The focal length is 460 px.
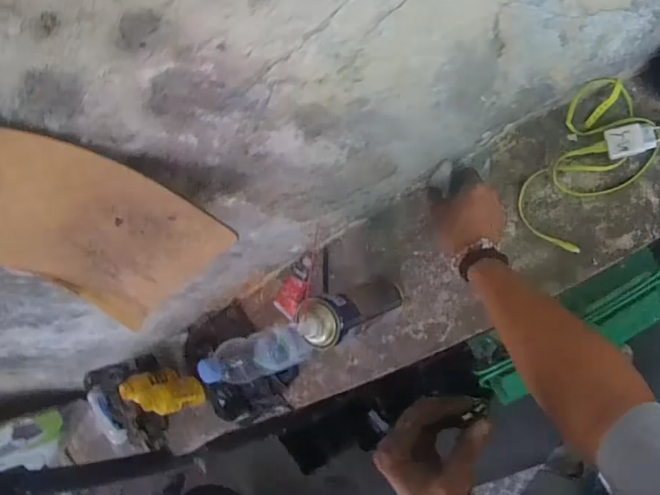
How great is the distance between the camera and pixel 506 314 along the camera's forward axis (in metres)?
0.430

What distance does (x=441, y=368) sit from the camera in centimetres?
120.6

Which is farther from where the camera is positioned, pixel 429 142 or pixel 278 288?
pixel 278 288

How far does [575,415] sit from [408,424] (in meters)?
0.138

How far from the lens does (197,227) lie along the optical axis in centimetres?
44.7

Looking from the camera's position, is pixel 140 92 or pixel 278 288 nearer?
pixel 140 92

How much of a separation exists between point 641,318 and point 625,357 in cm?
82.4

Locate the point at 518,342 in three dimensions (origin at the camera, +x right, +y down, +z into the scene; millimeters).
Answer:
(176, 97, 409)

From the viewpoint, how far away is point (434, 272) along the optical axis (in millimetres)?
666

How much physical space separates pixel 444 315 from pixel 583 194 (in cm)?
27.0

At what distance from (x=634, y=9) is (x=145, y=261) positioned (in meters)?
0.596

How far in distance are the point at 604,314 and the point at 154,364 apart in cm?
113.0

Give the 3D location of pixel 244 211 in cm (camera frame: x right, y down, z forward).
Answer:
(-10.8, -4.1, 56.0)

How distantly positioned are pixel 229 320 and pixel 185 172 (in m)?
0.479

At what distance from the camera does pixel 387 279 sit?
2.292 ft

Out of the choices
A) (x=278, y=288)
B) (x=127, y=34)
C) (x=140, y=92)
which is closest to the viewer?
(x=127, y=34)

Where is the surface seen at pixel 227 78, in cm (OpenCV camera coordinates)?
(-8.6, -12.6, 33.5)

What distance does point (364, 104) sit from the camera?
0.429 metres

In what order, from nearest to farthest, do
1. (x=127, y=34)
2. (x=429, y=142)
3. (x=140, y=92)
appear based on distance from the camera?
(x=127, y=34) → (x=140, y=92) → (x=429, y=142)

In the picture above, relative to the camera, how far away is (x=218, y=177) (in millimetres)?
469

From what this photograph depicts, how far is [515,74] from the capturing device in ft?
1.475

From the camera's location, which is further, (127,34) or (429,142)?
(429,142)

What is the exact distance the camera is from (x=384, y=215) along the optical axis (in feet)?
2.268
